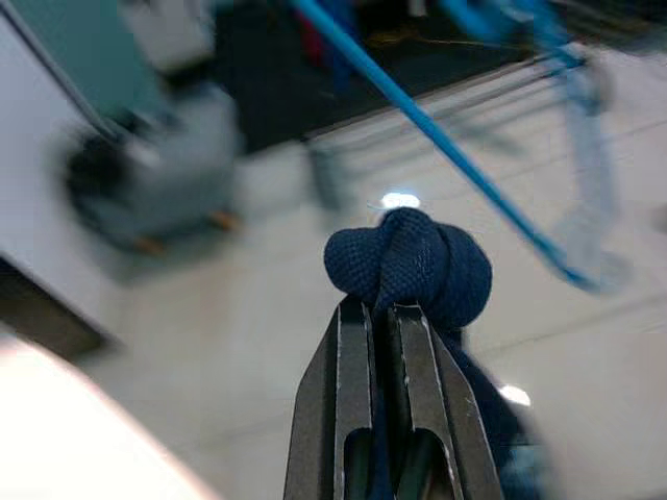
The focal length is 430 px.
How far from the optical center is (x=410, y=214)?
0.100 metres

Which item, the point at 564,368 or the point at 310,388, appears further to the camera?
the point at 564,368

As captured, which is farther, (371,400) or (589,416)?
(589,416)

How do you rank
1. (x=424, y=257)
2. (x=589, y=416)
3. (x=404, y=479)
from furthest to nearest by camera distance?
(x=589, y=416)
(x=424, y=257)
(x=404, y=479)

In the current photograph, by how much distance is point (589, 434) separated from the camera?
0.804 metres

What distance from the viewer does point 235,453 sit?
843mm

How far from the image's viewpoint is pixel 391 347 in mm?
85

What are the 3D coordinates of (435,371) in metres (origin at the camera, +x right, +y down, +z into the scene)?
(0.018, 0.022, 0.075)

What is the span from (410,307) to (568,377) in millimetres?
916

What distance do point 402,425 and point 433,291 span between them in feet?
0.108

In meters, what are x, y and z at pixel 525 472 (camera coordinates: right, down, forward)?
(0.055, 0.064, 0.119)

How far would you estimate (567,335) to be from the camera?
0.880m

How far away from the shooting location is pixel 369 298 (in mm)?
95

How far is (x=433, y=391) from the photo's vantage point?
0.237 ft

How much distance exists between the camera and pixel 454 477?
64 mm

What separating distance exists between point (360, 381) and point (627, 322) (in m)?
1.005

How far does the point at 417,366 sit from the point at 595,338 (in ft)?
3.160

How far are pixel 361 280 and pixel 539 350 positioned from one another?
2.999ft

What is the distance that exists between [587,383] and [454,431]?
36.99 inches

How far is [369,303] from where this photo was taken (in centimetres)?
9.6

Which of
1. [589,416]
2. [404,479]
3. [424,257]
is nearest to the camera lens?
[404,479]

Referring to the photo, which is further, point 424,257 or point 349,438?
point 424,257

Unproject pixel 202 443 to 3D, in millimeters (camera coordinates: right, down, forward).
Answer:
(-271, 401, 861)
